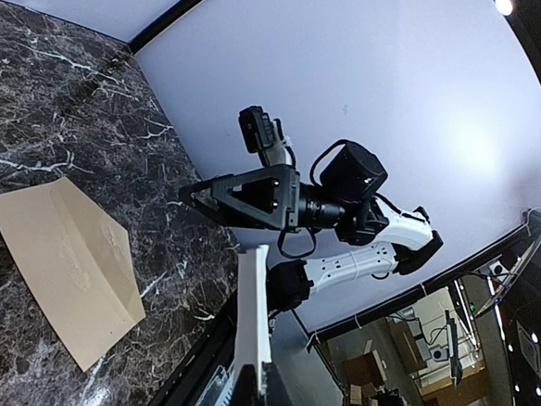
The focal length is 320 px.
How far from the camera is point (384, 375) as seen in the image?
3.195 metres

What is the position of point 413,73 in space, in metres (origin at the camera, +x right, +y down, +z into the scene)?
(0.361, -0.321, 0.698)

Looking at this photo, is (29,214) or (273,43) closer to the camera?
(29,214)

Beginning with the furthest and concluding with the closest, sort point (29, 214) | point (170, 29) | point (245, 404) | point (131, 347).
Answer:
point (170, 29) > point (131, 347) > point (29, 214) > point (245, 404)

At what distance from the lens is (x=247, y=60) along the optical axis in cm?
78.2

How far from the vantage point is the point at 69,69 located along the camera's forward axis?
47.9cm

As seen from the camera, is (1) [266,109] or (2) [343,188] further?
(1) [266,109]

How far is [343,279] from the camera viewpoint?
0.603 meters

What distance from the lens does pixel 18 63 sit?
359mm

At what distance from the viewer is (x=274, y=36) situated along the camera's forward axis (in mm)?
756

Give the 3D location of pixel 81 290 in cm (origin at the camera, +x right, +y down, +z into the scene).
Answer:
(-22.2, 10.3, 31.9)

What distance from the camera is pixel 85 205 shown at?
0.391 m

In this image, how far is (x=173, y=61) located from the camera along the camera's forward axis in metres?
0.826

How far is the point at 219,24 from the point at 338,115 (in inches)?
16.32

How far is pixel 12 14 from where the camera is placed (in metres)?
0.368

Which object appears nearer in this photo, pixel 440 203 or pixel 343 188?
pixel 343 188

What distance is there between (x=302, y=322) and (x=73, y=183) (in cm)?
71.6

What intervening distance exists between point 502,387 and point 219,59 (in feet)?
21.128

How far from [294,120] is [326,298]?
0.487m

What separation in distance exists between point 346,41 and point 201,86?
40.6 centimetres

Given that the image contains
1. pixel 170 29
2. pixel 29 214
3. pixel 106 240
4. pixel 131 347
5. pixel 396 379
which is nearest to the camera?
pixel 29 214

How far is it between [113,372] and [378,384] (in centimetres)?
372.3

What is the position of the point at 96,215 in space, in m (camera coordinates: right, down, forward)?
(-0.244, 0.017, 0.402)
